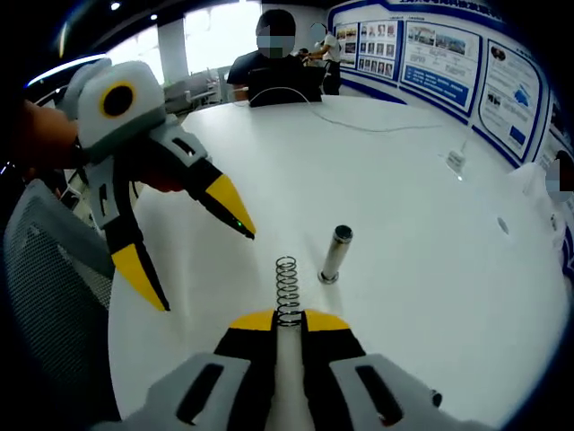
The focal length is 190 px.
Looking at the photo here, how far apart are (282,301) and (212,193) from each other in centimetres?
9.3

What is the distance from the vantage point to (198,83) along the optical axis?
2863mm

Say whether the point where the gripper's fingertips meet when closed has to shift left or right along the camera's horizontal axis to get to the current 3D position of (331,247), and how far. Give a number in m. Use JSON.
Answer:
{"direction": "right", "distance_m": 0.021}

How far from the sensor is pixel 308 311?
11.3 cm

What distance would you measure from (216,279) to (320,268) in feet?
0.29

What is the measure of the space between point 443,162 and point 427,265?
297 mm

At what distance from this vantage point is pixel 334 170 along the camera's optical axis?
0.25 m

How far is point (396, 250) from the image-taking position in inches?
6.39

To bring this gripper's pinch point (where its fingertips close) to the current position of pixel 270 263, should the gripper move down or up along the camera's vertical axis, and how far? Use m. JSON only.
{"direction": "up", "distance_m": 0.026}

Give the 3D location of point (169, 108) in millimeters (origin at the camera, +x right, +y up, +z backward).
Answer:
(-2748, 2572, -3056)

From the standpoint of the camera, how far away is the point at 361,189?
0.22 m

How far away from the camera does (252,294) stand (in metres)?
0.14

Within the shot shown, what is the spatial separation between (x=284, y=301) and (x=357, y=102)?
67.3 cm

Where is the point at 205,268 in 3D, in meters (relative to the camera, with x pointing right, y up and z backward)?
(-0.075, -0.041, -0.153)

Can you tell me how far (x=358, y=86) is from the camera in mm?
2750

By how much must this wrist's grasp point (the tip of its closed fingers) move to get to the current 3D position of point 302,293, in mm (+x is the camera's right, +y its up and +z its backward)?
(6, 6, -14)

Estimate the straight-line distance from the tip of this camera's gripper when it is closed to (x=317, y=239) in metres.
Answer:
0.07

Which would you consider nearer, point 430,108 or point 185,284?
point 185,284

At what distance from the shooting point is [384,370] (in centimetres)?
4.6

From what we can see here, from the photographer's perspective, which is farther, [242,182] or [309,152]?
[309,152]

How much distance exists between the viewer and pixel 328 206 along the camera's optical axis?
201 millimetres

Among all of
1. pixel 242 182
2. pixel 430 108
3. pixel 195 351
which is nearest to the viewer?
pixel 195 351

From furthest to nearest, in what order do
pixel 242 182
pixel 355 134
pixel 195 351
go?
pixel 355 134, pixel 242 182, pixel 195 351

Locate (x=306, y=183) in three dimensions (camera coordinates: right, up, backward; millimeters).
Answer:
(20, 47, -228)

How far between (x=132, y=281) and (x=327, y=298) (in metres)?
0.14

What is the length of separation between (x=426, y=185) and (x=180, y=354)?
0.36 m

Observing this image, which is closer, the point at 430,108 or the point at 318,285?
the point at 318,285
